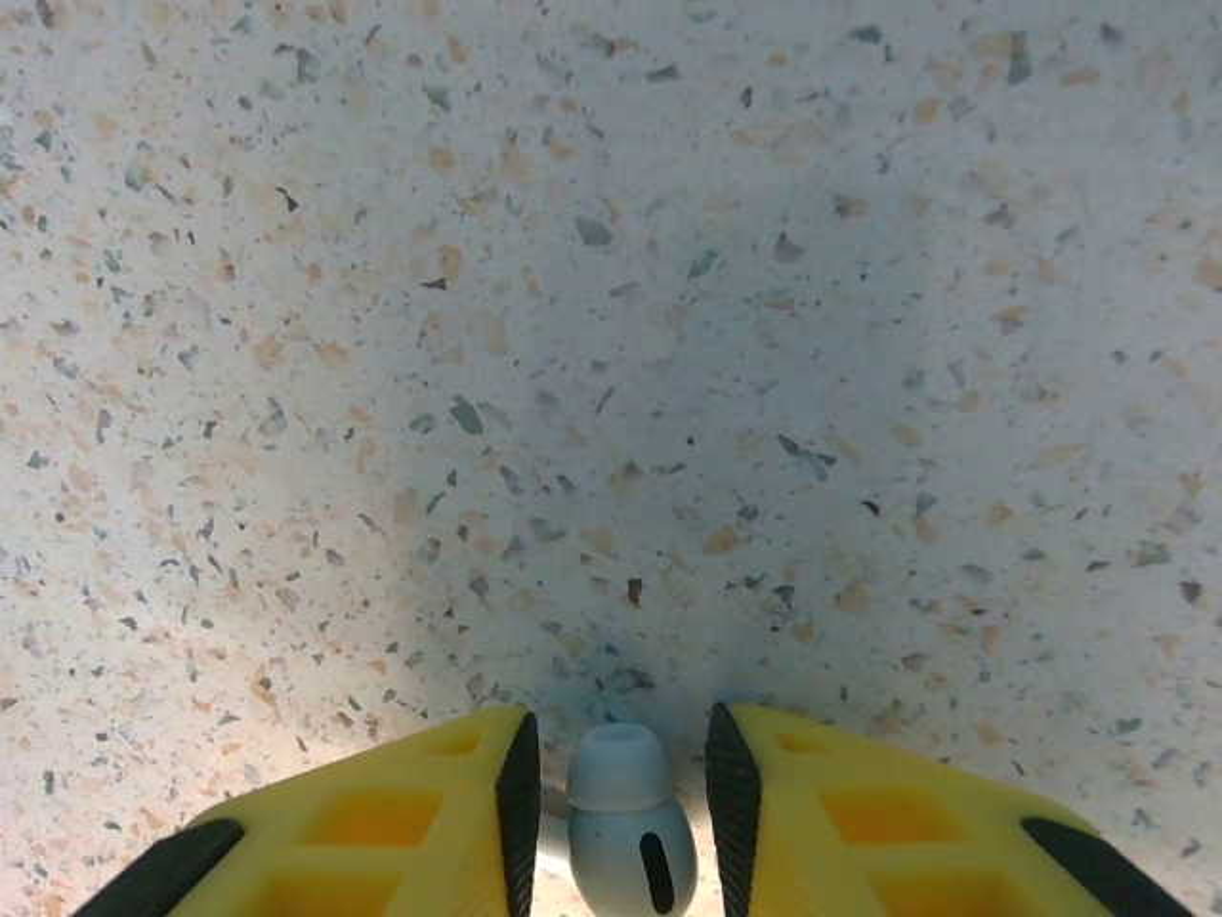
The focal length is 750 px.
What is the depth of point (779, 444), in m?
0.084
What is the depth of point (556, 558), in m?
0.092
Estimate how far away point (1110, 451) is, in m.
0.077
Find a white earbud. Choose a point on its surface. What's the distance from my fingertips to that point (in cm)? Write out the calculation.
Where the fingertips would meet: pixel (624, 744), depth ≈ 9.3 cm
White earbud: pixel (629, 826), depth ≈ 8.3 cm
Forward = object depth - fingertip depth = 8.3 - 9.3 = -1.0 cm
Right of the fingertips ≈ 0.0 cm
Down from the fingertips ≈ 0.6 cm
Straight-line distance = sqrt(forward^2 + right^2 + down^2) = sqrt((-1.0)^2 + 0.0^2 + 0.6^2) = 1.2 cm
